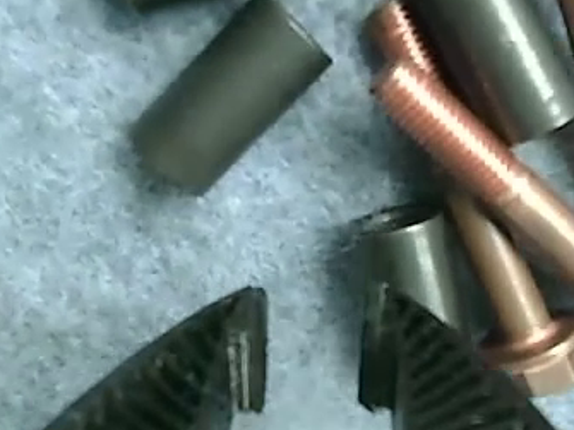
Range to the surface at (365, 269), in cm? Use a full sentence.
The surface at (365, 269) lies at roughly 14.2 cm from the camera.
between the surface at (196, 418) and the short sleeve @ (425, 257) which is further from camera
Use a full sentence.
Ranking the surface at (196, 418) and the short sleeve @ (425, 257) by depth, the farther comes out as the short sleeve @ (425, 257).
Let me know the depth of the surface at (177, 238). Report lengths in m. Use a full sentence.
Seen from the camera, the surface at (177, 238) lies at a depth of 0.149 m.
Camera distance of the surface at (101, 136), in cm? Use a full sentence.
The range from the camera to the surface at (101, 136) is 14.5 cm.
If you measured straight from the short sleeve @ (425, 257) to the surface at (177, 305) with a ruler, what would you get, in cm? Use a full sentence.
The 3D distance between the short sleeve @ (425, 257) and the surface at (177, 305) comes to 5.0 cm.
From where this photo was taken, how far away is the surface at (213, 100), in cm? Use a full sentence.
From the lens, the surface at (213, 100) is about 12.7 cm away.
